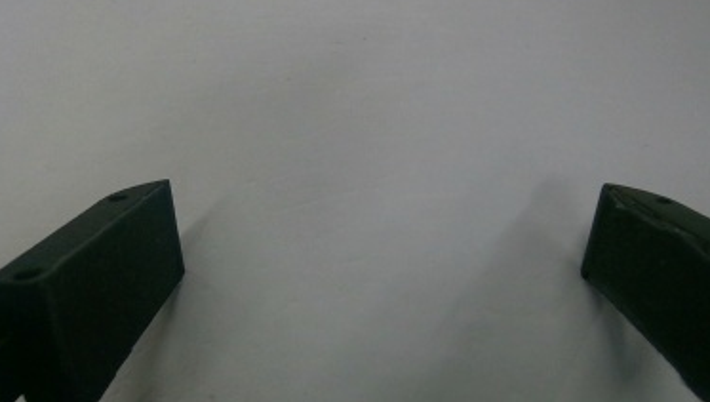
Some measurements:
From the camera's point of view, which is nearer: the surface at x=554, y=332 or the surface at x=16, y=40? -> surface at x=554, y=332
The surface at x=554, y=332 to the surface at x=16, y=40, how far (centimetres)? Number only. -> 16.8
What's the distance between the surface at x=552, y=115 and the surface at x=493, y=77 (centimetres)? Number only. -> 2.0
What's the range from the camera to the surface at x=158, y=33 (centimetres)? Number only. -> 12.6
